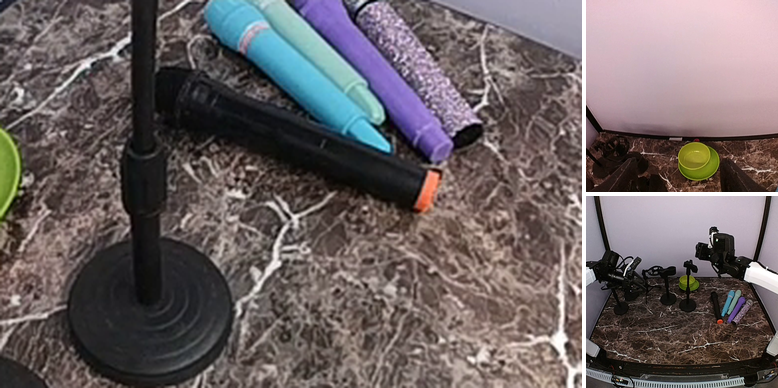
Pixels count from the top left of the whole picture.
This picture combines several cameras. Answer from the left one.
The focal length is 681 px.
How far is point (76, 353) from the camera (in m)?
0.396
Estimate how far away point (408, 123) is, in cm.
57.5
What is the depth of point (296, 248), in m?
0.489
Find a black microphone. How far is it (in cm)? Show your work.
Pixel: (296, 139)
Edges: (285, 160), (303, 116)
Apparent size = sqrt((303 - 285)**2 + (160 - 116)**2) = 48 px
Real size ~ 3.7 cm
Depth = focal length * real size / apparent size = 681 * 3.7 / 48 = 52.5 cm
